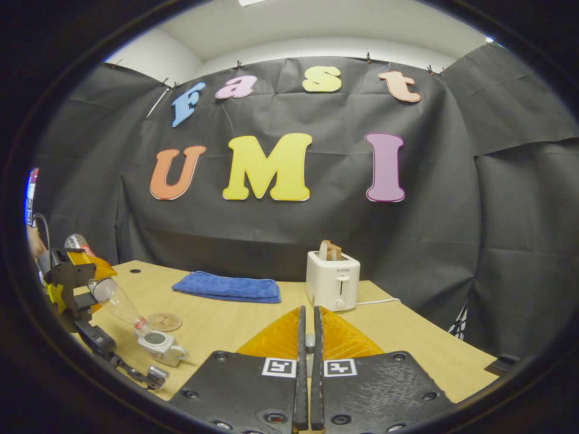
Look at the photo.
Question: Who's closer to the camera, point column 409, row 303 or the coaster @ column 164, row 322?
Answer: That would be the coaster @ column 164, row 322.

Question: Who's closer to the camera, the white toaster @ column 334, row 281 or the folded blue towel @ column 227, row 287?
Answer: That would be the white toaster.

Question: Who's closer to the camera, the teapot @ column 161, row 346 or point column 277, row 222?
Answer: That would be the teapot @ column 161, row 346.

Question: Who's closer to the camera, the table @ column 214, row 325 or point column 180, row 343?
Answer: That would be point column 180, row 343.

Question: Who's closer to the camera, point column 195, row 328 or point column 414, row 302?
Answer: That would be point column 195, row 328.

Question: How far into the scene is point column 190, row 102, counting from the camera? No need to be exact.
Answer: The camera is 32 inches from point column 190, row 102.

